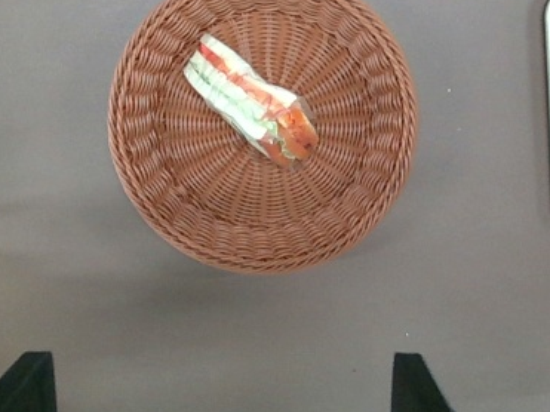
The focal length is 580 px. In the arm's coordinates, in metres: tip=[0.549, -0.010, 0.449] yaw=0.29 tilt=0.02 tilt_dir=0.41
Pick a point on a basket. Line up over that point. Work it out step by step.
Basket: at (163, 193)
Where the gripper would land: (249, 160)
Gap right in the image ≈ -0.086 m
Gap up in the image ≈ -0.031 m
Image right, in the arm's axes = (cos(yaw), sin(yaw)) = (cos(0.29), sin(0.29)) = (0.958, 0.286)
Image up, in the arm's axes = (-sin(yaw), cos(yaw)) = (-0.286, 0.958)
Move = gap right × image right + gap up × image up = -0.086 × (0.958, 0.286) + (-0.031) × (-0.286, 0.958) = (-0.074, -0.054) m
Target = tip + move = (0.549, -0.010) + (-0.074, -0.054) = (0.475, -0.064) m
Length of the move = √((-0.074)² + (-0.054)²) = 0.092 m
Lined up already (within 0.02 m)? 0.092 ≥ 0.02, so no
